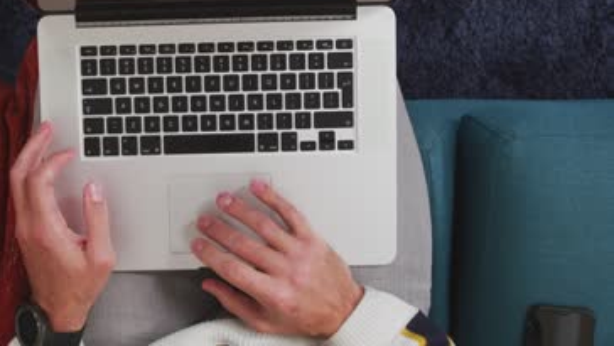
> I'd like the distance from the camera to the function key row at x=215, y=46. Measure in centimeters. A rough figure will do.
132 cm
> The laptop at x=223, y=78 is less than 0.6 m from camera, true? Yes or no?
no
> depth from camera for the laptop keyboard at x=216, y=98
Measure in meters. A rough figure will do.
1.32 m
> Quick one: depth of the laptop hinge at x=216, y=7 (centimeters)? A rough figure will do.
131 cm
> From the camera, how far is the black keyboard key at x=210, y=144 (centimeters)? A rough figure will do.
132 cm
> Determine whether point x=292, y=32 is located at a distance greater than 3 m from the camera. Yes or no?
no
